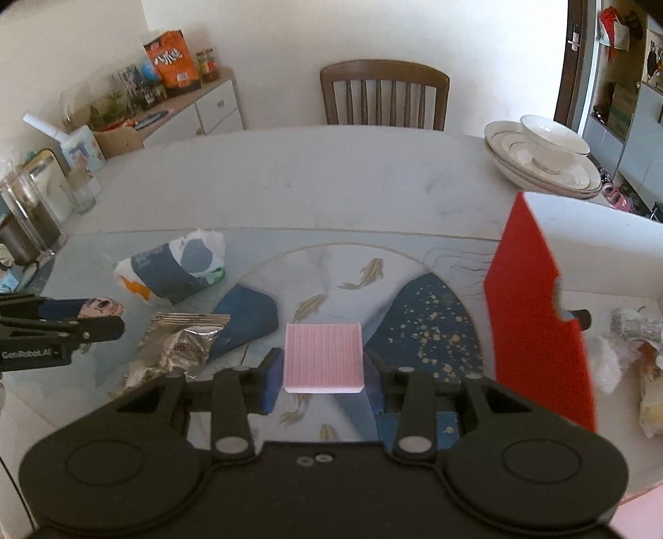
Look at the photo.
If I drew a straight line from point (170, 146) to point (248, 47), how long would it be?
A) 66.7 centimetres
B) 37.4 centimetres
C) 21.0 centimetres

A)

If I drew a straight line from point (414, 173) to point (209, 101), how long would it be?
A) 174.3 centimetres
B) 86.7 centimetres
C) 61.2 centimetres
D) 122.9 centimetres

B)

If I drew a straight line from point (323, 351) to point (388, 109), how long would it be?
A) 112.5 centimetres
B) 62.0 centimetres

A)

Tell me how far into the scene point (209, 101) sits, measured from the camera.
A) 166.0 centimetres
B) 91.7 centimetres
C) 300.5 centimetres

B)

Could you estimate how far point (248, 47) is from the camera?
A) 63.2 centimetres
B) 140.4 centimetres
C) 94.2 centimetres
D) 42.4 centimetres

C)

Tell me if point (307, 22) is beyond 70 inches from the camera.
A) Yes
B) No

B)

